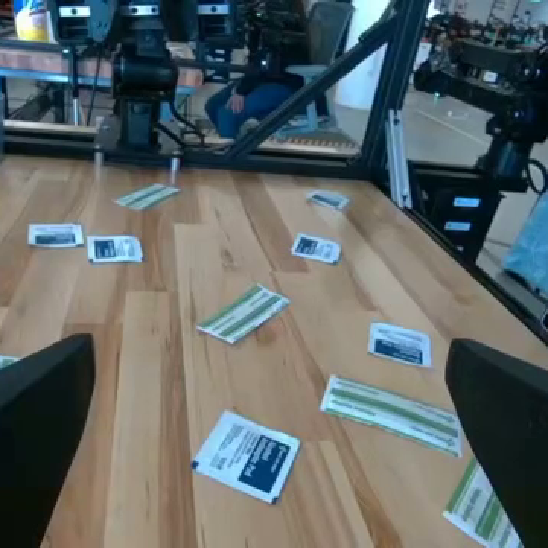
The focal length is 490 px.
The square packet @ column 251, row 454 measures 5.2 centimetres across.
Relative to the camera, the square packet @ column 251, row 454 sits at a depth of 28.5 centimetres.
